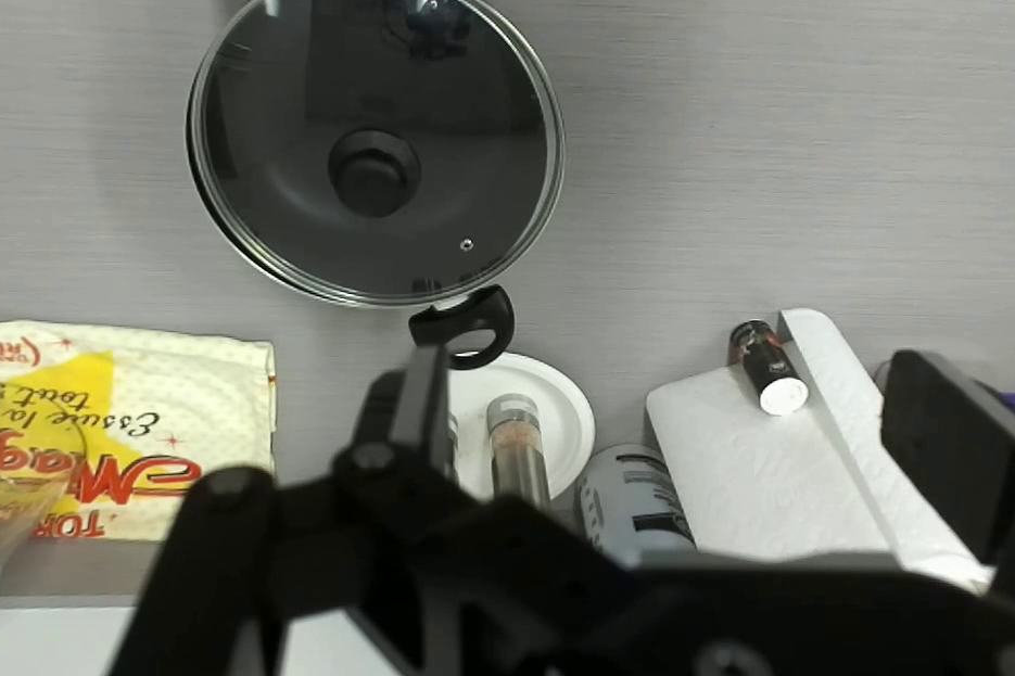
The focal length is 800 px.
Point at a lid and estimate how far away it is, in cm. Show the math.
Location: (375, 118)
Edges: (234, 19), (517, 255)
Apparent size = sqrt((517 - 234)^2 + (255 - 19)^2) = 368 px
Real size: about 24.0 cm
Depth = focal length * real size / apparent size = 800 * 24.0 / 368 = 52.2 cm
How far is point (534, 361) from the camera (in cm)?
75.4
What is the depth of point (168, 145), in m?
0.614
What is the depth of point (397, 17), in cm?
48.9
